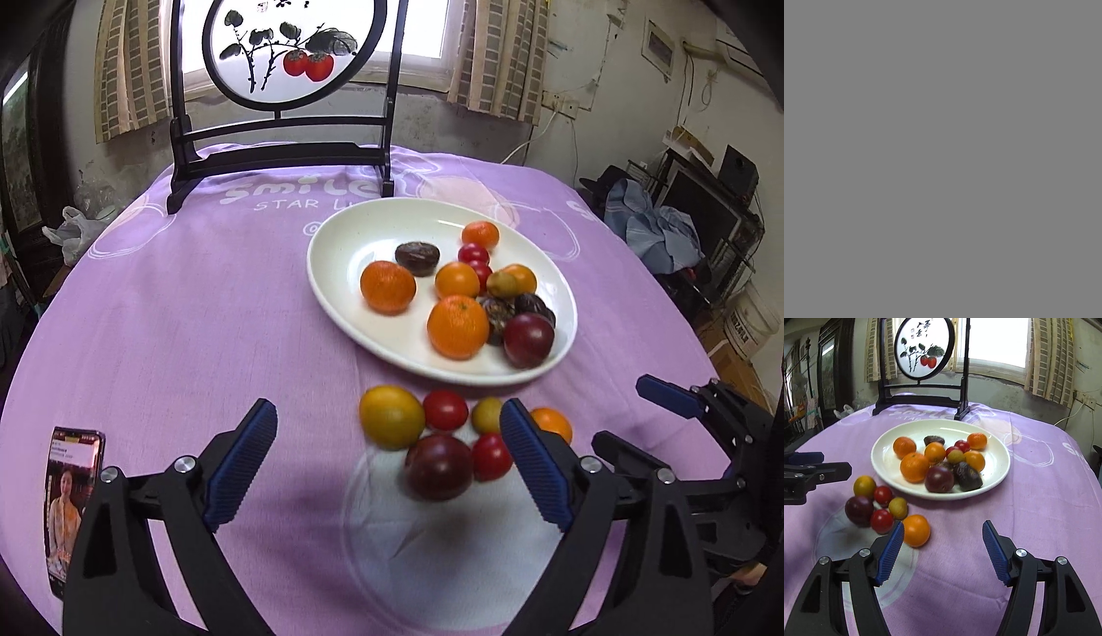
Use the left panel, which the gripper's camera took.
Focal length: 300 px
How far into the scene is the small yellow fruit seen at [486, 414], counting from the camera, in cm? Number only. 17.7
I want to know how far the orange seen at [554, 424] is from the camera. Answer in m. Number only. 0.165
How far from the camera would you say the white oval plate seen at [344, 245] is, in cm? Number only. 28.7
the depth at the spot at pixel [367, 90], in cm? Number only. 79.6
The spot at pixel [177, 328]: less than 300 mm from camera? yes
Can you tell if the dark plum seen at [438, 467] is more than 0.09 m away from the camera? yes
